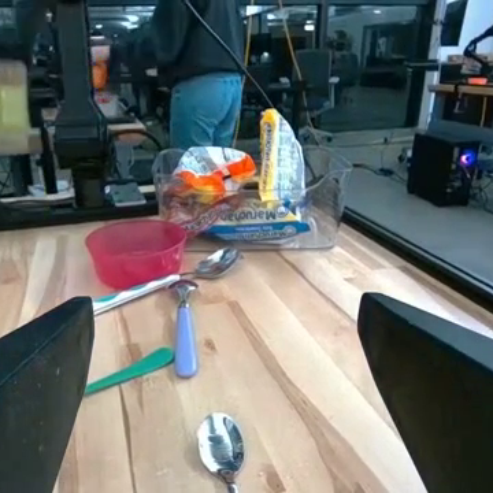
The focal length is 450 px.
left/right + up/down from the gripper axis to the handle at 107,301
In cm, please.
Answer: Aligning the claw with the handle at 107,301 in the end effector's frame takes 10.2cm to the left and 15.8cm down.
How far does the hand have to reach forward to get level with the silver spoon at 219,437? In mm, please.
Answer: 127mm along the approach axis.
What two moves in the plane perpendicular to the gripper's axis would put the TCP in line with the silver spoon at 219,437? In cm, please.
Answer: It's 0.4cm to the right and 15.9cm down in the gripper's frame.
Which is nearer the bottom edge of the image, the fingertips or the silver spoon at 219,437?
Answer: The silver spoon at 219,437 is nearer the bottom of the image than the fingertips.
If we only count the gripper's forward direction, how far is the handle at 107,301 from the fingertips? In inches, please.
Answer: 12.2in or so.
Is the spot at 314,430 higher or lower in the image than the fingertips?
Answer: In the image, the spot at 314,430 appears lower than the fingertips.
